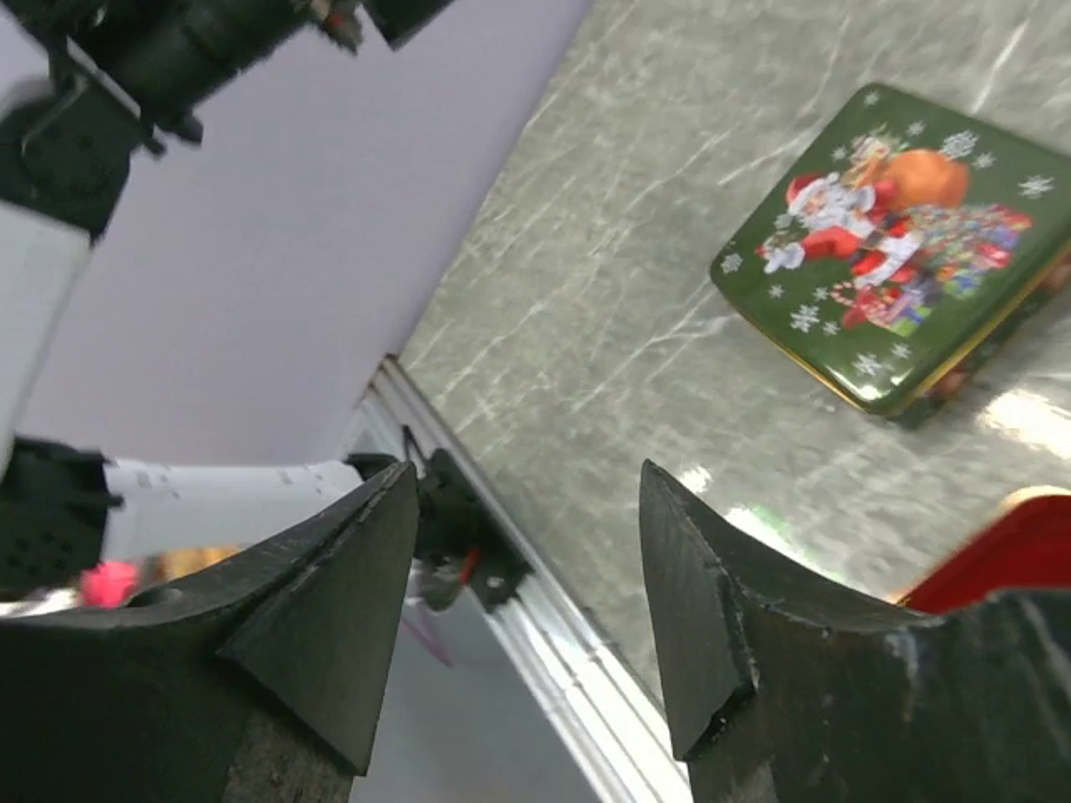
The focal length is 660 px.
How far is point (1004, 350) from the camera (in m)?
0.402
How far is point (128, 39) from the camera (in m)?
0.339
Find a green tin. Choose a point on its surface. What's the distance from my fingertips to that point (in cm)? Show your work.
Where the fingertips would meet: pixel (524, 479), depth ≈ 14.9 cm
Green tin: pixel (906, 246), depth ≈ 39.2 cm
Ahead = object depth − fingertip depth = 39.2 − 14.9 = 24.3 cm
Right of the fingertips ≈ 22.1 cm
Down from the fingertips ≈ -10.9 cm
Total distance = √(ahead² + right² + down²) = √(24.3² + 22.1² + (-10.9)²) = 34.6 cm
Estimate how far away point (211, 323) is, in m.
0.729
